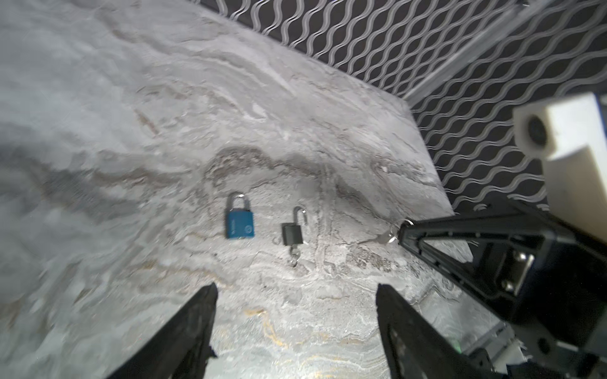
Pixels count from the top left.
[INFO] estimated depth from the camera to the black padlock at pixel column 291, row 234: 33.1 centimeters
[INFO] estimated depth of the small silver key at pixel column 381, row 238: 45.0 centimeters
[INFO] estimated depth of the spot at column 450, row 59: 73.9 centimeters
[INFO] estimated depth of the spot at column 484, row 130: 66.4 centimeters
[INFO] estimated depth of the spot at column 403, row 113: 78.4 centimeters
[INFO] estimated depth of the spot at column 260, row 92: 43.3 centimeters
